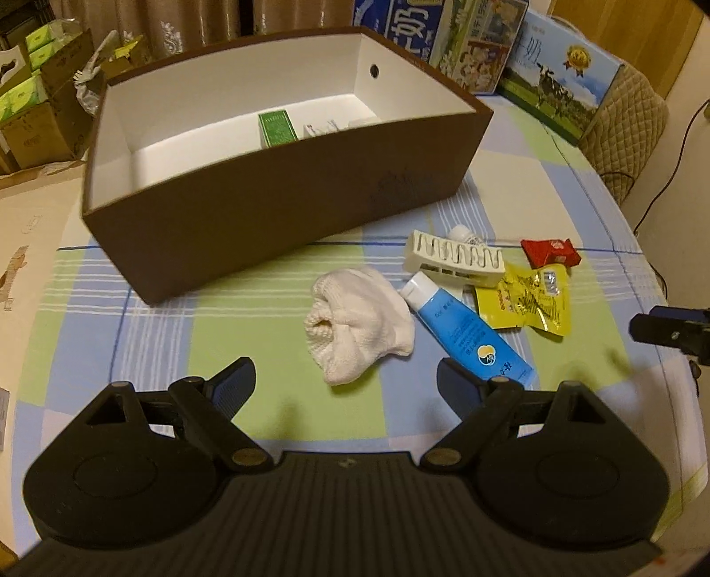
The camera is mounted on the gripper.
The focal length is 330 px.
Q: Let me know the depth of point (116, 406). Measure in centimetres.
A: 7.5 cm.
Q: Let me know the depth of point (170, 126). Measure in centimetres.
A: 34.8 cm.
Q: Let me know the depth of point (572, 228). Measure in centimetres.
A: 36.1 cm.
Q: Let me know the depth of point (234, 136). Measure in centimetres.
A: 37.0 cm.
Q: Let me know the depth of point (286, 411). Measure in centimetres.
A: 22.0 cm.
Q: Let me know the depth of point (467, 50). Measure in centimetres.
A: 41.6 cm.
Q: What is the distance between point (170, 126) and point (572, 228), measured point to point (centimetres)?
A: 53.9 cm.
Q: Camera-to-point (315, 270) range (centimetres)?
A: 28.8 cm.
